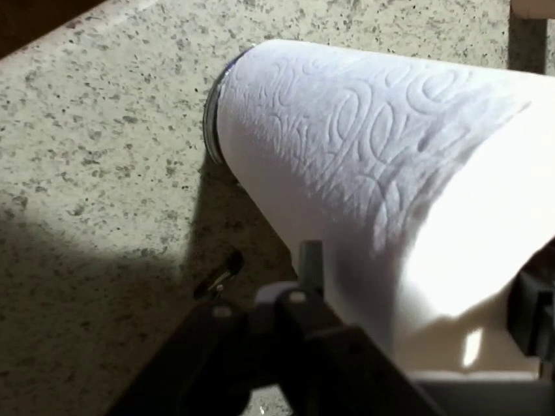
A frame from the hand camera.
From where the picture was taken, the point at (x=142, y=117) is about 38.1 cm away.
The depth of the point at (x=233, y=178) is 41.7 cm.
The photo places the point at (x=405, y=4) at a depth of 40.9 cm.
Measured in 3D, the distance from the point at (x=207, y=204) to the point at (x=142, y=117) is 8.9 cm.
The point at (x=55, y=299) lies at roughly 40.7 cm from the camera.
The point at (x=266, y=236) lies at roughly 44.7 cm from the camera.
